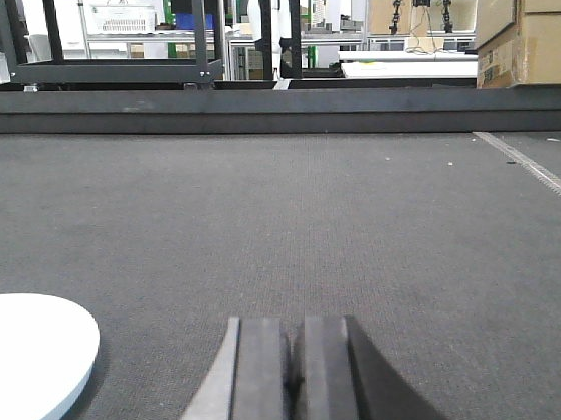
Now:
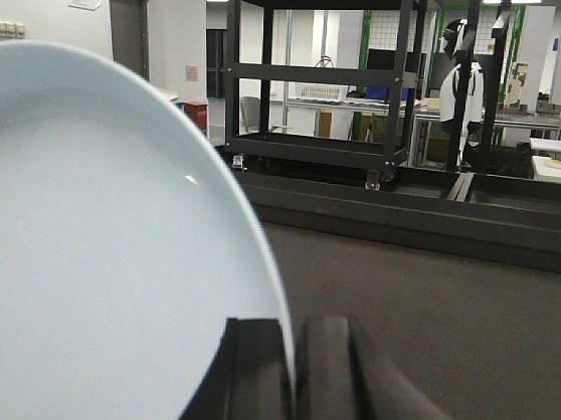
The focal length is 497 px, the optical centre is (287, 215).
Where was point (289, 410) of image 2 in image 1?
on the gripper
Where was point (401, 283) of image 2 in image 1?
[223, 160]
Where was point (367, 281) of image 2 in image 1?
[187, 164]
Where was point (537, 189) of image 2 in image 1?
[348, 85]
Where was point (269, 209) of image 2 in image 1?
[67, 117]
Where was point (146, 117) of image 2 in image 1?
out of view
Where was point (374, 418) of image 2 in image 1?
on the gripper
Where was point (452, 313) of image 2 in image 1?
[276, 174]
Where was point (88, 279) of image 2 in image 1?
out of view
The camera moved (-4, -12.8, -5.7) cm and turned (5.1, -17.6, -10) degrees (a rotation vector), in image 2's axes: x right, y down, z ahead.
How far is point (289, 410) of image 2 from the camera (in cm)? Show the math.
Match in image 1: it moves with the camera, so can't triangulate
Depth by eye ≈ 8.4 cm
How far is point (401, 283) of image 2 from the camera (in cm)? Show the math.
Match in image 1: (223, 160)
Lens distortion: small
With the camera's turn undone = (223, 160) rotated by (-5.1, 17.6, 10) degrees = (383, 207)
Parallax in y = 207 - 283 = -76 px
Pixels from centre = 207 - 215 = -8 px
Depth = (focal length · move down - pixels from centre · move ahead) / parallax = (497 · (-12.8) - (-8) · (-5.7)) / (-76) = (-6361.6 - 45.6) / (-76) = -6407.2 / (-76) = 84.3 cm
